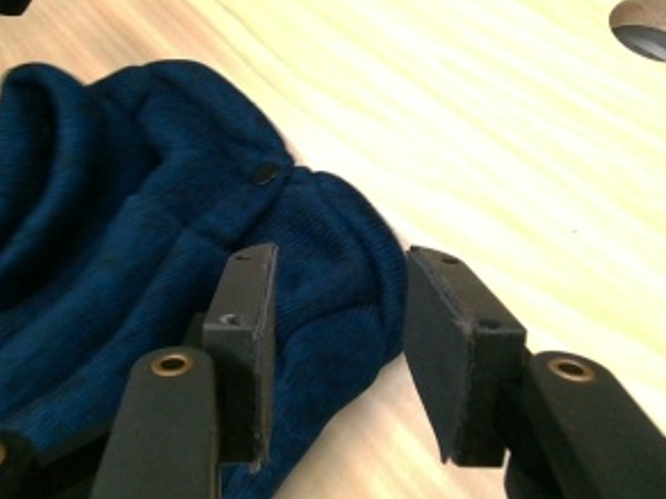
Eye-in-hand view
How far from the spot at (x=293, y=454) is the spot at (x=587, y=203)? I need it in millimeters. About 153 millimeters.
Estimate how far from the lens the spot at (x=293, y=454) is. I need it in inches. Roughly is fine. About 6 inches.
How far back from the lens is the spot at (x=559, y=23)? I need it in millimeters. About 259 millimeters.
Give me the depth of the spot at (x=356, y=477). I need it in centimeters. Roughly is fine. About 16 centimeters.
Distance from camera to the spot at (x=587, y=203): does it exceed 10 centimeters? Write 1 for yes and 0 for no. 1
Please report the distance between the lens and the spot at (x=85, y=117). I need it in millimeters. About 177 millimeters.
